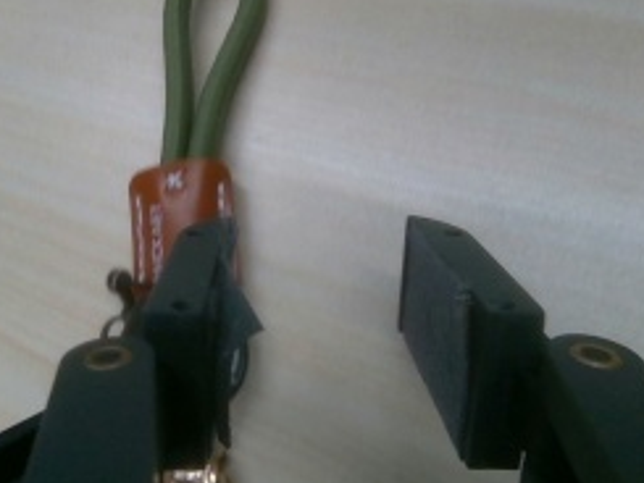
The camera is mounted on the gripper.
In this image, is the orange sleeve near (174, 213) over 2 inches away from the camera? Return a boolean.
True

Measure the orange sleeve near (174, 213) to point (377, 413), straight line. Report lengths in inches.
2.4 inches

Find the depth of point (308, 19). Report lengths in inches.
5.8 inches

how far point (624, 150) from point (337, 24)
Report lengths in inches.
2.9 inches

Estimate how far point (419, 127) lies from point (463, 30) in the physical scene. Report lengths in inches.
1.0 inches

